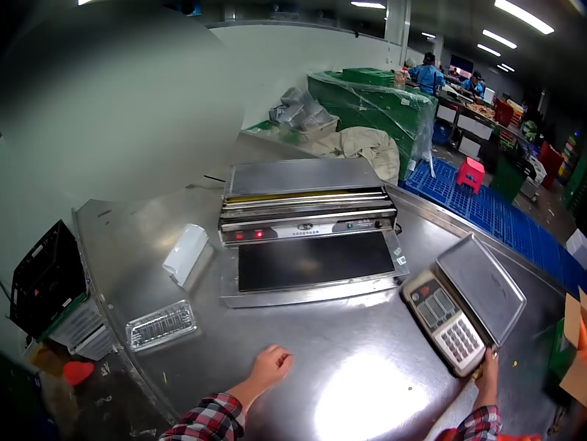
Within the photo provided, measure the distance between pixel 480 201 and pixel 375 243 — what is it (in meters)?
2.21

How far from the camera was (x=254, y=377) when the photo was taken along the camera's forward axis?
0.39m

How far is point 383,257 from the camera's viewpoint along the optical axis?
0.58 meters

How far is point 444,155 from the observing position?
9.068 feet

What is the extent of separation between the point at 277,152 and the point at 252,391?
107.5cm

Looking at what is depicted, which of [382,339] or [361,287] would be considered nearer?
[382,339]

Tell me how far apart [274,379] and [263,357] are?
0.06 metres

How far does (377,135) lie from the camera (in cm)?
176.0

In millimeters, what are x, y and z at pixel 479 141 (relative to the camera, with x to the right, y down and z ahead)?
(3120, -1344, 2670)

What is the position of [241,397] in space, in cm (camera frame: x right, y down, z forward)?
(-11.3, 36.1, 35.0)

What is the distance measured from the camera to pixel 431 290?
1.707 feet

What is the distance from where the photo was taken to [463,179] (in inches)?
82.14

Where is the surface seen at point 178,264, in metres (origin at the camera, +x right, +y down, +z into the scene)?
(-0.345, 0.129, 0.604)

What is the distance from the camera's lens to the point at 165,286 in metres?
0.61

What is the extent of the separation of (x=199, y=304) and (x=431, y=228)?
0.86m

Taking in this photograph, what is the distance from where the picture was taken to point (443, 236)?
734 mm

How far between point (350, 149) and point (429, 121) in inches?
33.62

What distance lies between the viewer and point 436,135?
2977 mm

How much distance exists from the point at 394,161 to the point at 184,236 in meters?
1.72
